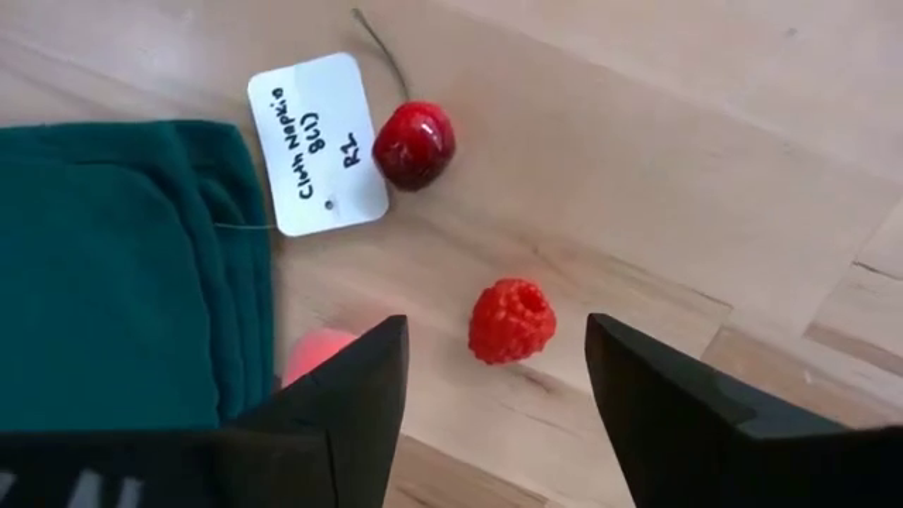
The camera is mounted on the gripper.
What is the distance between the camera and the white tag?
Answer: 13.9 cm
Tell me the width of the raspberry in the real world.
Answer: 2.5 cm
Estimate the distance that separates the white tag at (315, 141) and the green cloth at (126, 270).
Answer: 7.9 cm
